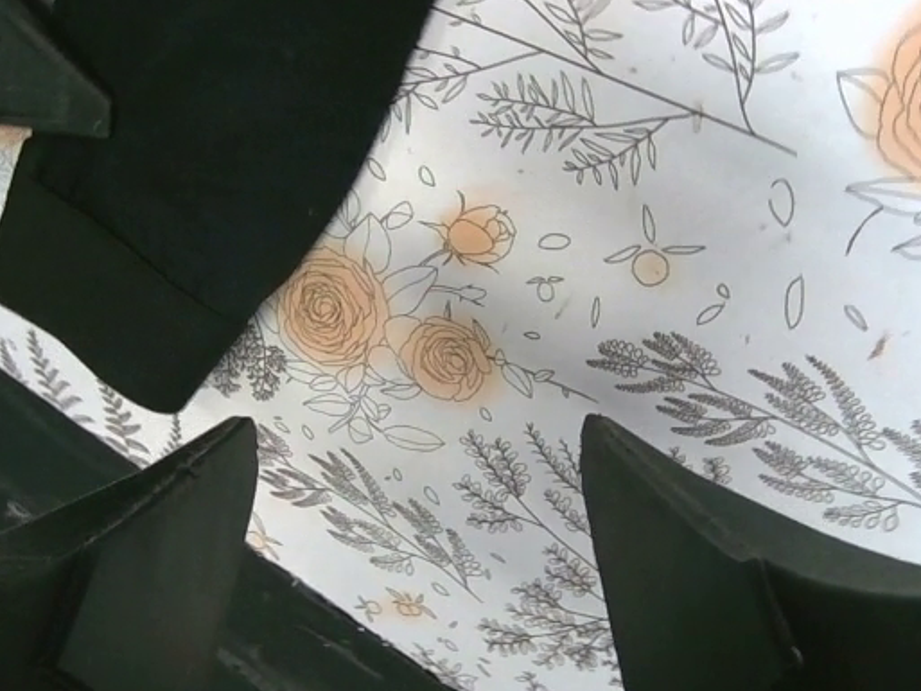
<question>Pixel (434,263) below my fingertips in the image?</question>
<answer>No.</answer>
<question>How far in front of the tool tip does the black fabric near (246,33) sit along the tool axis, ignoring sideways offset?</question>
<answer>The black fabric near (246,33) is 10.8 centimeters ahead.</answer>
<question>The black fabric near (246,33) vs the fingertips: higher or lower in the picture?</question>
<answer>The black fabric near (246,33) is higher in the picture.</answer>
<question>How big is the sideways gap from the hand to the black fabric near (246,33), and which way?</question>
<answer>About 4.8 centimeters left.</answer>
